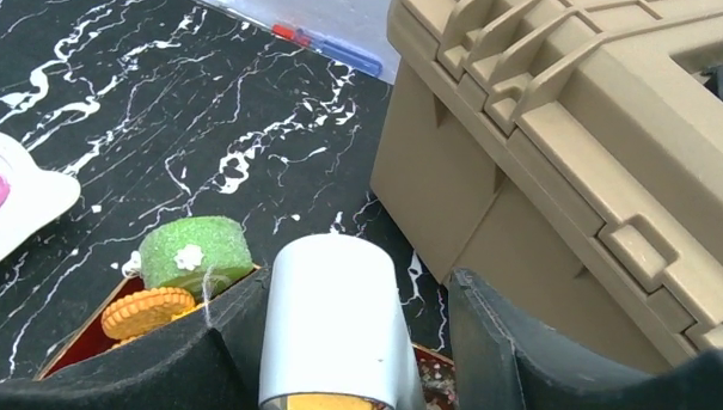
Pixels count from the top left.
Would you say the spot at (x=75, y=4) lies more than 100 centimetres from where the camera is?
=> No
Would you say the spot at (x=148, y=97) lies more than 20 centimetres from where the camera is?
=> Yes
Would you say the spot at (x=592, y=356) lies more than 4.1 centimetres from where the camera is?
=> Yes
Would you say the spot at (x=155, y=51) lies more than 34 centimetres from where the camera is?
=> Yes
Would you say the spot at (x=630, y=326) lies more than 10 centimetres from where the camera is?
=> Yes
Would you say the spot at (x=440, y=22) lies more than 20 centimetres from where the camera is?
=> Yes
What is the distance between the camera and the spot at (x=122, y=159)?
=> Approximately 39.5 centimetres
